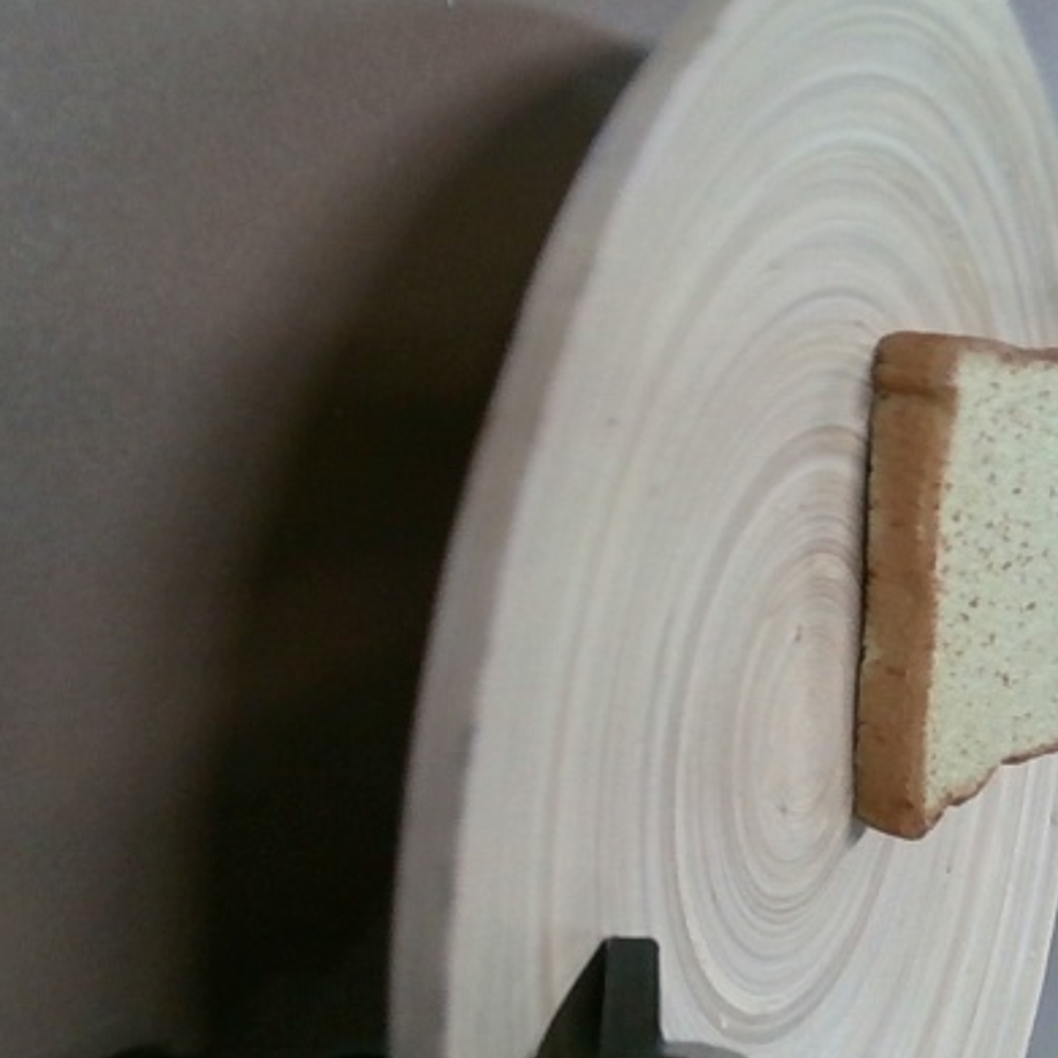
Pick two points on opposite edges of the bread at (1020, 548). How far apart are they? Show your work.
Physical size ≈ 10.3 cm
Edges: (1007, 762), (1033, 350)
Size in pixels = √((1033 − 1007)² + (762 − 350)²) = 413 px
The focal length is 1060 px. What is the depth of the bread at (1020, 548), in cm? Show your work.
Depth = focal length × physical size ÷ size in pixels = 1060 × 10.3 ÷ 413 = 26.4 cm
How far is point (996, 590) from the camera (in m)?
0.252
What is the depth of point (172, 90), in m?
0.114
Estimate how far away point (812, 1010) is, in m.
0.237
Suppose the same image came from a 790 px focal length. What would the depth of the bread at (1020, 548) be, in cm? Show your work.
Depth = focal length × physical size ÷ size in pixels = 790 × 10.3 ÷ 413 = 19.7 cm
